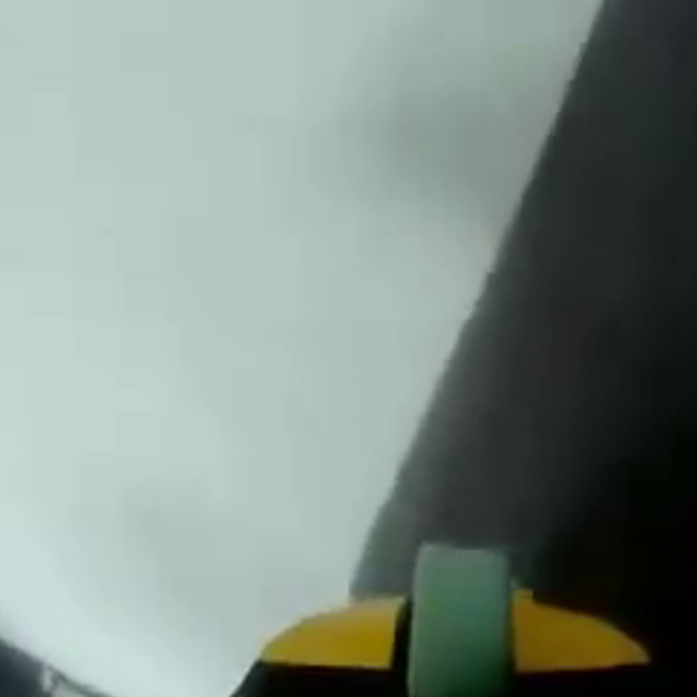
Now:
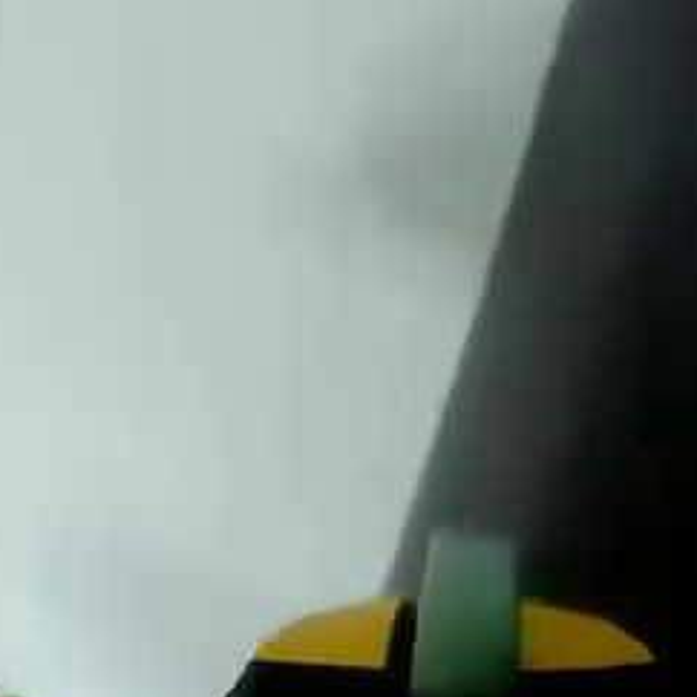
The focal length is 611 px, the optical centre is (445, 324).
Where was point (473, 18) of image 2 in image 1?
out of view
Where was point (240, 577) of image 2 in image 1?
[232, 507]
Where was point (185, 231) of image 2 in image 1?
[186, 174]
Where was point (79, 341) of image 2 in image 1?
[76, 276]
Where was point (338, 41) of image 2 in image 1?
out of view
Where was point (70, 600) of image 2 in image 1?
[65, 517]
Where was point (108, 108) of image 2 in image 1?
[106, 42]
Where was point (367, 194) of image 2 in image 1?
[380, 149]
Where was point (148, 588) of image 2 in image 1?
[141, 511]
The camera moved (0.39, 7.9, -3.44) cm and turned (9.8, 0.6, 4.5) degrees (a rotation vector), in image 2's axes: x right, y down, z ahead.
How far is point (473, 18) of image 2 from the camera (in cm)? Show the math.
Match in image 1: out of view, so can't triangulate
Depth by eye ≈ 59.9 cm
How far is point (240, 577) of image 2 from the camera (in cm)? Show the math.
Match in image 1: (232, 507)
Lens distortion: too large to triangulate
Depth by eye ≈ 99.3 cm
